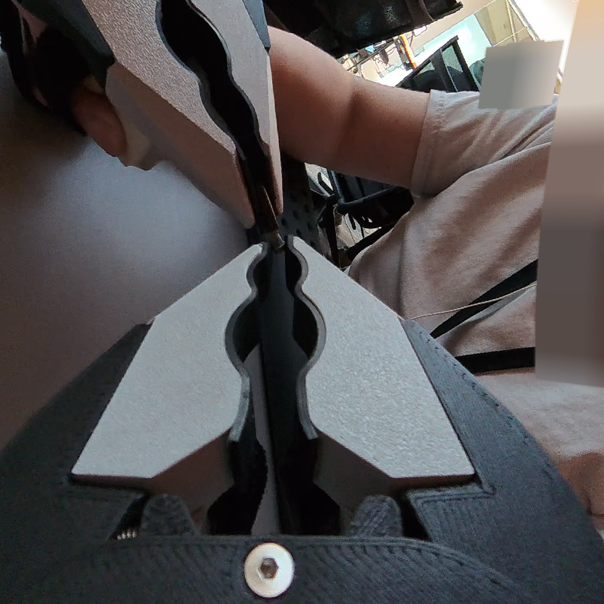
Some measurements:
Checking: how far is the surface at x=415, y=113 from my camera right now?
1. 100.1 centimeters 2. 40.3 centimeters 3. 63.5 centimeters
2

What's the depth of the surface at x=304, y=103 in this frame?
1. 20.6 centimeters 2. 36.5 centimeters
2

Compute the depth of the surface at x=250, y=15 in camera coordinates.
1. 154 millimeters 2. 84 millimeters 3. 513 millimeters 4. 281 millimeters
1

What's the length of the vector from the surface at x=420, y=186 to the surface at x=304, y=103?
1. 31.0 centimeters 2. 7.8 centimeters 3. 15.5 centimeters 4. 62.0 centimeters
3

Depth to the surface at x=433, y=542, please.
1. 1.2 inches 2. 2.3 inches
2

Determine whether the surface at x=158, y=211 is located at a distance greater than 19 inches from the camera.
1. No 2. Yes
1

